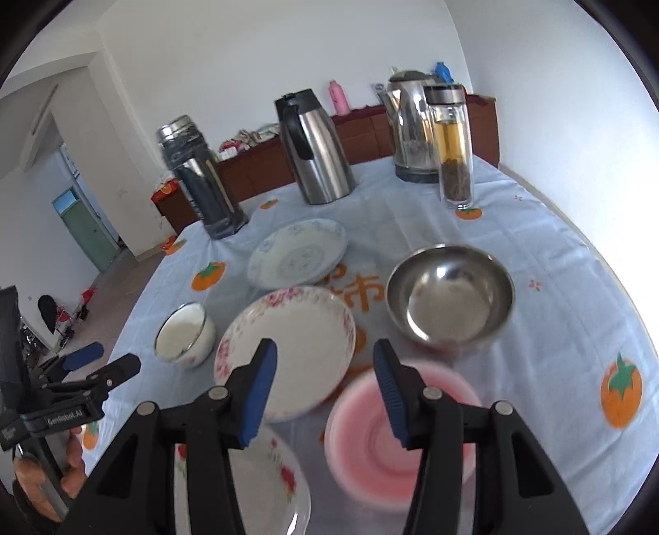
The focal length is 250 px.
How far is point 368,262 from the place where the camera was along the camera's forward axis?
14.19 inches

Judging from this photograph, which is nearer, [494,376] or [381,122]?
[494,376]

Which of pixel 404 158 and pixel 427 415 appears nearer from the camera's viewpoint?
pixel 427 415

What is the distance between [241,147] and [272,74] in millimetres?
825

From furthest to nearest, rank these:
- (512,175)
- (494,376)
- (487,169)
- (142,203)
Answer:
(142,203), (512,175), (487,169), (494,376)

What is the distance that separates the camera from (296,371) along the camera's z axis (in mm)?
272

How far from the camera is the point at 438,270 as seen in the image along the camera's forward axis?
24.8 cm

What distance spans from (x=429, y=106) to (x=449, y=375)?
0.374 meters

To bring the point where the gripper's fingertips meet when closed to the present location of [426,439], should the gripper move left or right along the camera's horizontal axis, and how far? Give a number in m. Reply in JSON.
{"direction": "right", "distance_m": 0.031}

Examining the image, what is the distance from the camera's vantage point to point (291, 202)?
616mm

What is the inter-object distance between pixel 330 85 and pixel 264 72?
2.227 feet

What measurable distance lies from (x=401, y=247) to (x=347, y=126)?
1924 mm

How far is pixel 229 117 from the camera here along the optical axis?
6.836ft

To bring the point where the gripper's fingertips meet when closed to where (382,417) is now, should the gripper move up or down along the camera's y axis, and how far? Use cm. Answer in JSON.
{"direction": "down", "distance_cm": 7.9}

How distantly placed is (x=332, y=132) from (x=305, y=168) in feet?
0.323

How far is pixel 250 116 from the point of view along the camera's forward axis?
2085 mm

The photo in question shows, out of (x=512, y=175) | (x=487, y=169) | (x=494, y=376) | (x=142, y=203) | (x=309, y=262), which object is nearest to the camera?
(x=494, y=376)

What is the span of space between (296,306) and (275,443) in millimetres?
176

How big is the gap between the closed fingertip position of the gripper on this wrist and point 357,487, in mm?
108

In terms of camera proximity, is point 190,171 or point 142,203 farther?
point 142,203

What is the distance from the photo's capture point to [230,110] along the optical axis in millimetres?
2028

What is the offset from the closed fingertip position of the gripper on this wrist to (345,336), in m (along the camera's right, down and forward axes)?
(0.025, 0.022, 0.139)

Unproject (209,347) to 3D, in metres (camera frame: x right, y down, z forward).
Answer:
(-0.159, 0.094, 0.323)

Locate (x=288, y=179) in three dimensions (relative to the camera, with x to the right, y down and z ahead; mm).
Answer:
(-305, -944, 2180)

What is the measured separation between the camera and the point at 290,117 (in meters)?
0.386

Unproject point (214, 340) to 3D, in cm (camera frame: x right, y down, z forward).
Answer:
(-15.6, 8.5, 33.5)

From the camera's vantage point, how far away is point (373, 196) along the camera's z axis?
50.2 centimetres
